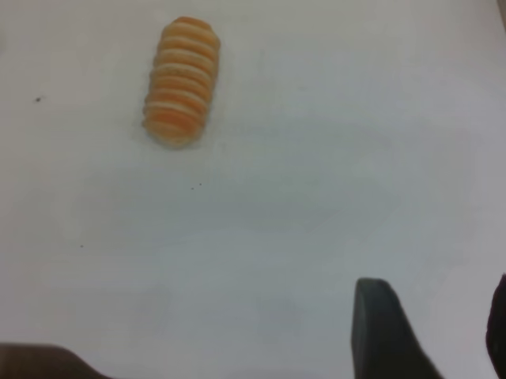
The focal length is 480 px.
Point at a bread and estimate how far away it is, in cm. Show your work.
Pixel: (185, 65)
Edges: (151, 75), (213, 89)
Apparent size = √((213 - 151)² + (89 - 75)²) = 64 px
Physical size ≈ 6.1 cm
Depth = focal length × physical size / apparent size = 480 × 6.1 / 64 = 45.8 cm
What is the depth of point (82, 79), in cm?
50.7
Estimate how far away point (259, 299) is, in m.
0.412
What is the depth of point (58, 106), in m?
0.491
